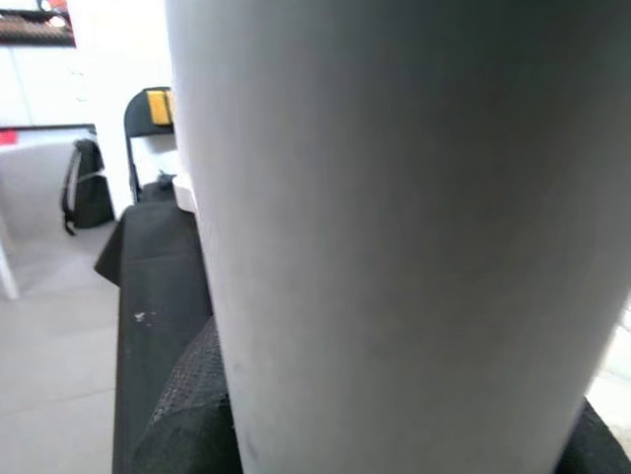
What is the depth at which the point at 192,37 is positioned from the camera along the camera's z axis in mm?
45

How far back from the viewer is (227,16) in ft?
0.134

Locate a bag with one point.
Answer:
[83, 193]

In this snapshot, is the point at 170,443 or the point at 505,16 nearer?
the point at 505,16

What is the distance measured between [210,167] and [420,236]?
27 mm

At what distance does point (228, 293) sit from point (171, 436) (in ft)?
0.080

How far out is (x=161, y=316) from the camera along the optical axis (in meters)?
0.333

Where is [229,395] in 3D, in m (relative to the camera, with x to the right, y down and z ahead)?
(-0.014, 0.026, 0.065)

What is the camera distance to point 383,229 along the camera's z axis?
4.5cm

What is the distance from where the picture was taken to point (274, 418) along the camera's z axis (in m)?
0.061

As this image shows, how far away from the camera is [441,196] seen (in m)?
0.043

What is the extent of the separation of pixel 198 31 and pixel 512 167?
0.122 feet

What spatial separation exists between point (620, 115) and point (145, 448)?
7.5 cm

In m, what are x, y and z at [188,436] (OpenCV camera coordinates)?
(-0.020, 0.031, 0.061)

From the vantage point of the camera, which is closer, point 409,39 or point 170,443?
point 409,39

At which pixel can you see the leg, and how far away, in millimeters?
(393,226), 45 millimeters

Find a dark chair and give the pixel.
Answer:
(148, 118)

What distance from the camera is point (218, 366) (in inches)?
2.66

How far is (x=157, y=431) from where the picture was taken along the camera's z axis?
0.061 meters
